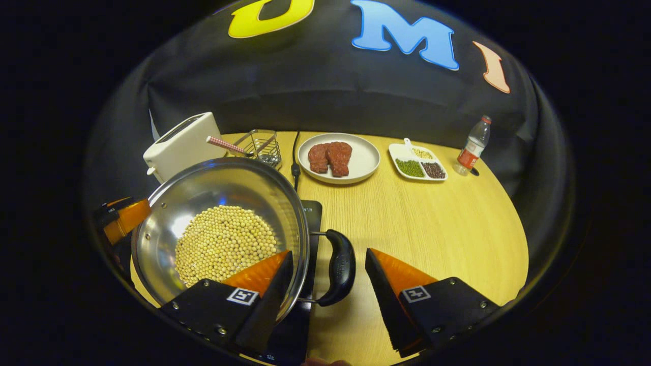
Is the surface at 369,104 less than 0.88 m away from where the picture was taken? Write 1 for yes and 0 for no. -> 1
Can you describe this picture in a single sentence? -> A fisheye view shows a gripper with orange fingertips over a wooden table holding a metal pot of round, pale yellow beans or beads, a plate of brown meat-like pieces, a divided dish, a bottle and a white appliance, with a black backdrop behind.
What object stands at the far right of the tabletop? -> It is a clear plastic bottle with a red label.
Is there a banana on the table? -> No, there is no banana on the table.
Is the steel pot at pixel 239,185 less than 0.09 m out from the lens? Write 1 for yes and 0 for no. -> 0
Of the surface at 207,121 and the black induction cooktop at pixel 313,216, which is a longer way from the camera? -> The surface at 207,121.
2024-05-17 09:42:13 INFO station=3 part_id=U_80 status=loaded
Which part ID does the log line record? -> The log line records part ID U_80.
